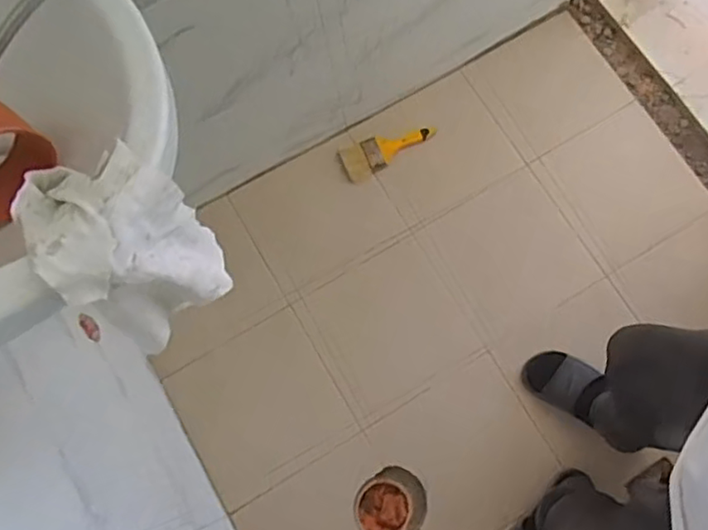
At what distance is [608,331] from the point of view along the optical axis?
1.243 metres

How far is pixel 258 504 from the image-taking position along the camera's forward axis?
121.5cm

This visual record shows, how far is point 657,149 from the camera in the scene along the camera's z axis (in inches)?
52.26

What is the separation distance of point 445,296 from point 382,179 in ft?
0.932

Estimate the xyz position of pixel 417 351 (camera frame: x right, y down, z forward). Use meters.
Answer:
(0.131, 0.176, 1.290)

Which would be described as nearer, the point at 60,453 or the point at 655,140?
the point at 60,453

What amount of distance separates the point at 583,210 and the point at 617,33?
0.427 meters

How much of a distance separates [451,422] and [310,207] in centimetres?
52.3

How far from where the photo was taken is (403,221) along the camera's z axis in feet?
4.421

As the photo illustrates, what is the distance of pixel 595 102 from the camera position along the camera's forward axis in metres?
1.371

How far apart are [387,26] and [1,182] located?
0.726 meters

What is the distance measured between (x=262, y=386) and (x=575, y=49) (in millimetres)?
1004

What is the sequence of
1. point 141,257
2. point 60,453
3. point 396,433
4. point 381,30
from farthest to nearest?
point 396,433 > point 381,30 > point 60,453 > point 141,257

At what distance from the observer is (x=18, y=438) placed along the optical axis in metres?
0.757

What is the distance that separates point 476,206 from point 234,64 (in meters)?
0.582

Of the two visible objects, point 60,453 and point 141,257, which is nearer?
point 141,257

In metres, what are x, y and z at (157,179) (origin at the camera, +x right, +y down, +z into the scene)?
(-0.158, -0.070, 0.538)

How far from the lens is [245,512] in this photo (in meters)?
1.207

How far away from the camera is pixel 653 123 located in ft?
4.397

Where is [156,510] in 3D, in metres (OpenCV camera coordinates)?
(-0.287, 0.360, 0.975)

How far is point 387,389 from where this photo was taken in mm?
1283

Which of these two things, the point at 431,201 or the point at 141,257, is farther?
the point at 431,201

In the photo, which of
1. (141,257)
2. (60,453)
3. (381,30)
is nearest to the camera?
(141,257)
